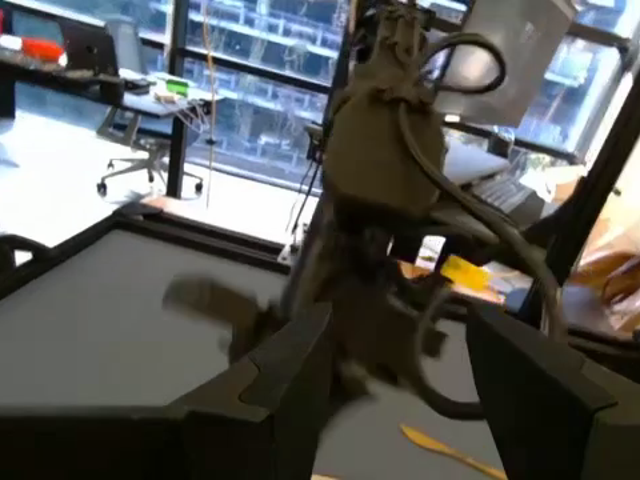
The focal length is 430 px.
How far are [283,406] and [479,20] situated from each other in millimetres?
1009

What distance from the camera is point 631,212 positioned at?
9.954 feet

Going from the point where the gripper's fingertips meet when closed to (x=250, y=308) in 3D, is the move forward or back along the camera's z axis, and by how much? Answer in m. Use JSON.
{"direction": "forward", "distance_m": 0.131}

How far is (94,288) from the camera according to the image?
60.3 centimetres

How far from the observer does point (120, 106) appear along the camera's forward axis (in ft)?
6.37

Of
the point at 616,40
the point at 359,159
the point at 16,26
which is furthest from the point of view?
the point at 16,26

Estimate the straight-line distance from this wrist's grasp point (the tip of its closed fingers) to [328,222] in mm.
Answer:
172

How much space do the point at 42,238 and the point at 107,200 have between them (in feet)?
1.84

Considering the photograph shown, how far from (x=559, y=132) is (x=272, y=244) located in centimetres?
329.1

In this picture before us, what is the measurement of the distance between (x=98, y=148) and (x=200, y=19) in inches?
49.45

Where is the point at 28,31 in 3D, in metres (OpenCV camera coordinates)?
(-2.088, -1.504, 3.299)

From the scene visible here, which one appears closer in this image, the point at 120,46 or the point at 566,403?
the point at 566,403

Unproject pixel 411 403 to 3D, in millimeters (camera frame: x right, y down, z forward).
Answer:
(114, 203, 526)

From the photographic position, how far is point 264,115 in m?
3.50

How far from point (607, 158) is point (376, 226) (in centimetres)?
51.0

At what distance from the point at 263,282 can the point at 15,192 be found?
252.1 centimetres

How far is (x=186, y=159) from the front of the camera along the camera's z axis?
7.819 ft

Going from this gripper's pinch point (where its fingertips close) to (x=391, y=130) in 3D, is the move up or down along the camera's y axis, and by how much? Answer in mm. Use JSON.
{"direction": "up", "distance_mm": 77}

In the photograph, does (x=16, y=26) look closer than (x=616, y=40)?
No

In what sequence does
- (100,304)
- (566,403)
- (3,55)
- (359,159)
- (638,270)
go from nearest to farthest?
(566,403)
(359,159)
(100,304)
(638,270)
(3,55)

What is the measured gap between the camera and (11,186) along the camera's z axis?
2.67m

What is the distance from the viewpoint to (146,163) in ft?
9.90

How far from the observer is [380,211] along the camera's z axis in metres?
0.23

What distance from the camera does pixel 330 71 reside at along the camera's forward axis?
3.35 metres

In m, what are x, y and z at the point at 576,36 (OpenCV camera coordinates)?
(1.893, -1.504, 3.016)

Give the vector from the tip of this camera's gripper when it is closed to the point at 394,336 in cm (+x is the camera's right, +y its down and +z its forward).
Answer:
(2.1, 3.4, 12.9)

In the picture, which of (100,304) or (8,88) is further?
(8,88)
